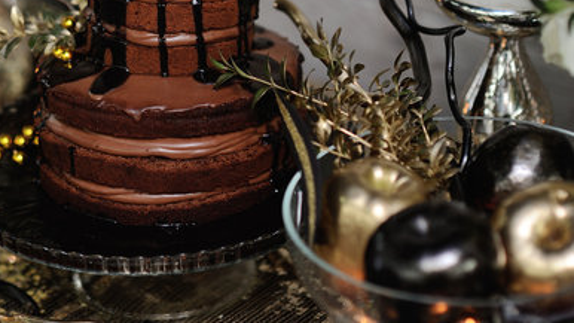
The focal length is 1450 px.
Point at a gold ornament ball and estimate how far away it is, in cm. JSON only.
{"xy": [363, 207], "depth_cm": 91.7}
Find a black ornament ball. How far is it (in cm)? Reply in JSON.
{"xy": [436, 252], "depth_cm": 86.1}
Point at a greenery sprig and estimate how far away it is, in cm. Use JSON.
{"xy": [359, 106], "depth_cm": 104.8}
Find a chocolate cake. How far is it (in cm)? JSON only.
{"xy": [164, 75], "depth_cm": 107.0}
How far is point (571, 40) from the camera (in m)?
0.883
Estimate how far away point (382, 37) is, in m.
1.429
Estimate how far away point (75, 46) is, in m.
1.130
